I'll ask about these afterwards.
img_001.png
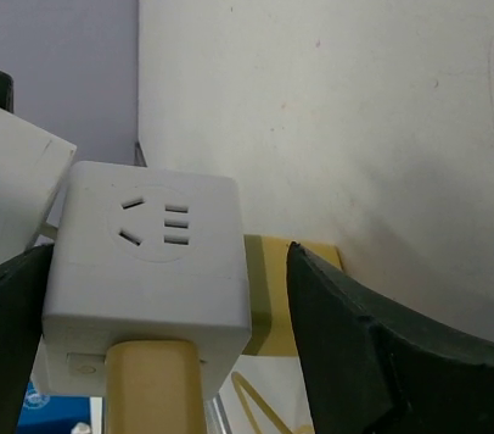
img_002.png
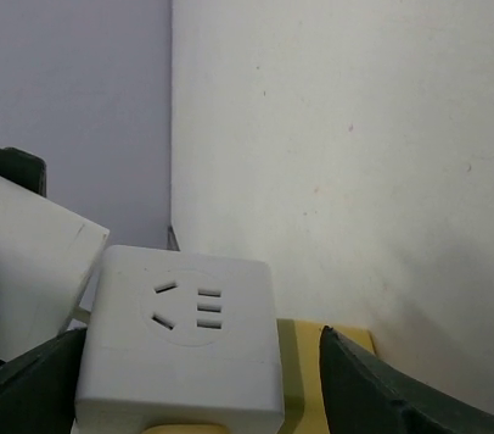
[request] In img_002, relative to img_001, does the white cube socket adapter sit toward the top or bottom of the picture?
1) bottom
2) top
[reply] 1)
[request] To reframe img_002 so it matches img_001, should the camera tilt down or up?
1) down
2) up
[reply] 1)
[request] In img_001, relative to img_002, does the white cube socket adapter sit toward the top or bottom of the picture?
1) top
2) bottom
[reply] 1)
